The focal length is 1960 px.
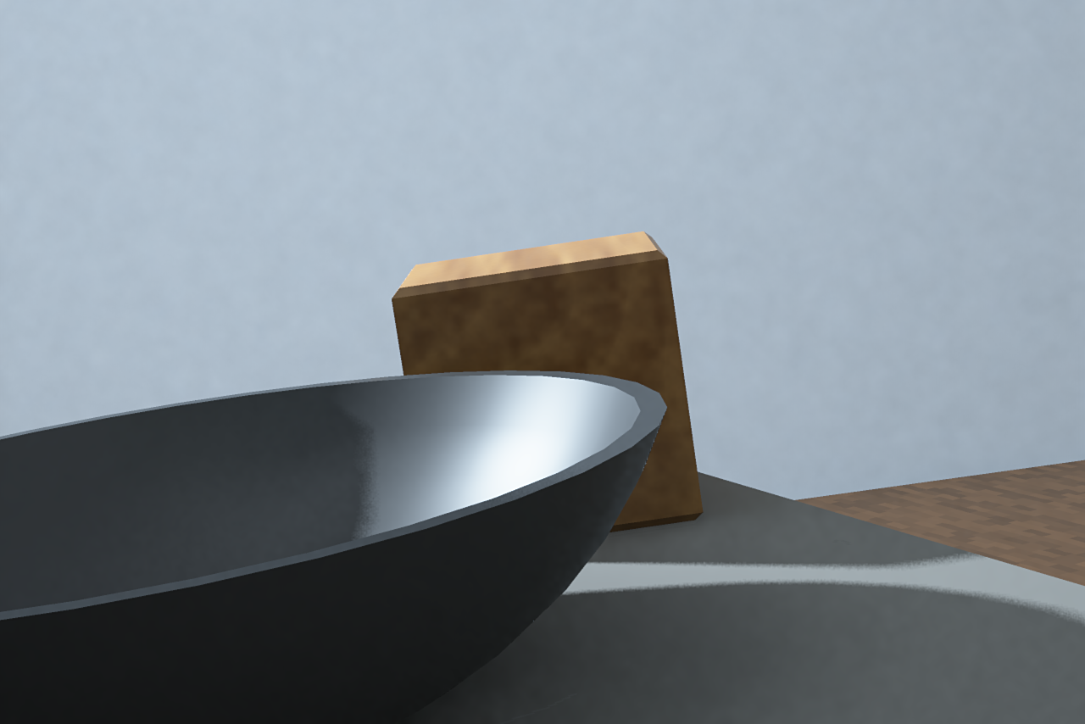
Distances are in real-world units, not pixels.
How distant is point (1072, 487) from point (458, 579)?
3013 mm

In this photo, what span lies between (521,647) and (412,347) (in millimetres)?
62

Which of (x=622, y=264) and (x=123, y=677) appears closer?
(x=123, y=677)

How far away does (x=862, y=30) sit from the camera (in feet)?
10.357

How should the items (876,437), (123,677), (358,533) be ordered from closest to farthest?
(123,677), (358,533), (876,437)

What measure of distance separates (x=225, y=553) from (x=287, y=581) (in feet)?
0.331

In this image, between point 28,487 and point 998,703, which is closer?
point 998,703

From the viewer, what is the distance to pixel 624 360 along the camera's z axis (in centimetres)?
28.5

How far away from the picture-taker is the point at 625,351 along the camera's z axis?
11.20 inches

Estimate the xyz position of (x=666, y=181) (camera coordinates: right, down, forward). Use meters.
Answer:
(0.203, -0.295, 3.199)

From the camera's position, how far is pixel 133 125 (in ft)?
10.528

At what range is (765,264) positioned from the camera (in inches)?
126.56

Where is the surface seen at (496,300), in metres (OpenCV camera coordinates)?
(-0.007, -0.009, 0.283)

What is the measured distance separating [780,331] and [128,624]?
3094 mm

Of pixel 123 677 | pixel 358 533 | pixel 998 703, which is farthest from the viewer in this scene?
pixel 358 533

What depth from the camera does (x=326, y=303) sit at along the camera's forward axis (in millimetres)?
3242

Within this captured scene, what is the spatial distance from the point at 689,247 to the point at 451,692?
3.010m

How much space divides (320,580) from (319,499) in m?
0.100

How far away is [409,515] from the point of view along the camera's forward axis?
0.858ft

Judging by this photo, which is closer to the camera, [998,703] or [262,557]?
[998,703]

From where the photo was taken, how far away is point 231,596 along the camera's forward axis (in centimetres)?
16.7

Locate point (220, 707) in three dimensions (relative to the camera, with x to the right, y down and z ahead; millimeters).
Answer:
(-29, 31, 176)

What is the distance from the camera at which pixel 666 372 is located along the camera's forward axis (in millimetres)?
285
